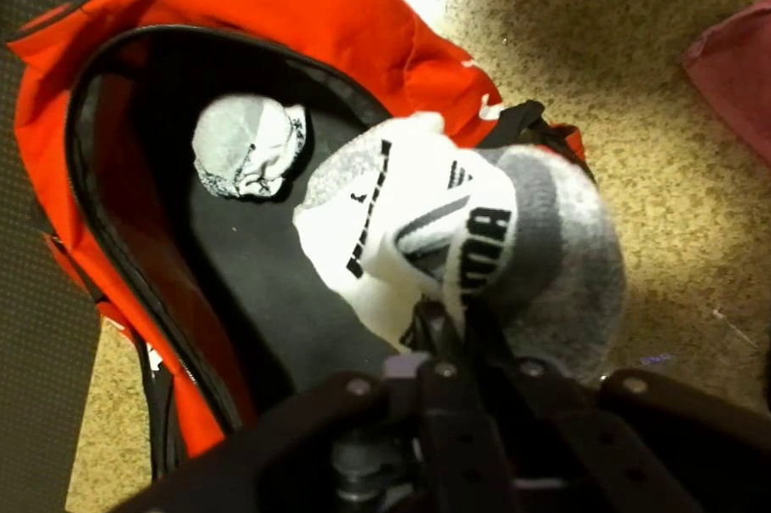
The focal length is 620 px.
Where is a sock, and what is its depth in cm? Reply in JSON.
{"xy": [250, 132], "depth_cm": 48.8}
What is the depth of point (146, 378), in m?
0.510
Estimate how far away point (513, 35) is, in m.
0.494
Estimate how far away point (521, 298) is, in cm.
16.6
